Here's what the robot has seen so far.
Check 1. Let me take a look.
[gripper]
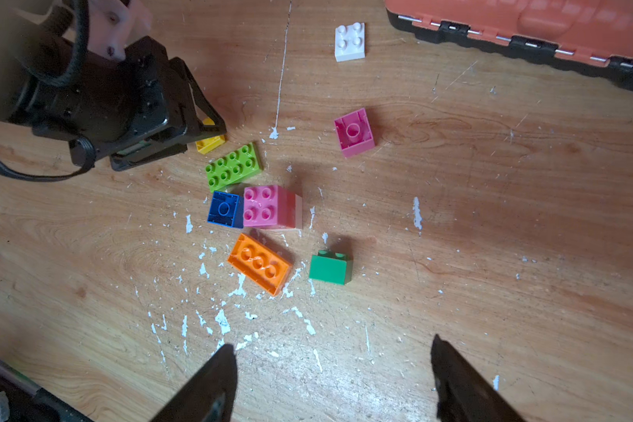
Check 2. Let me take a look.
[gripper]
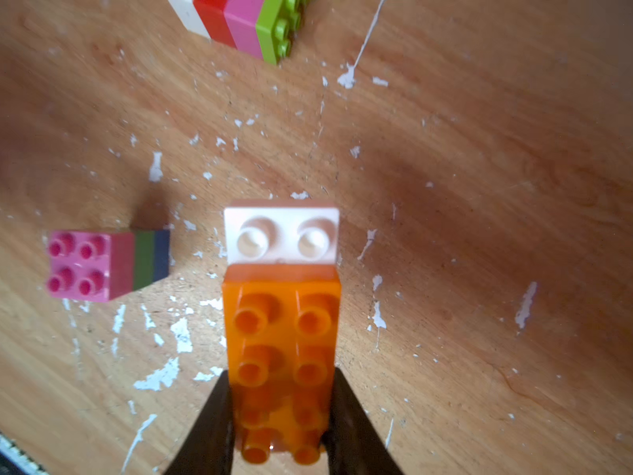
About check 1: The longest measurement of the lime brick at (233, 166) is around 0.061 metres.
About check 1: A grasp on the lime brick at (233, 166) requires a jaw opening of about 0.034 metres.
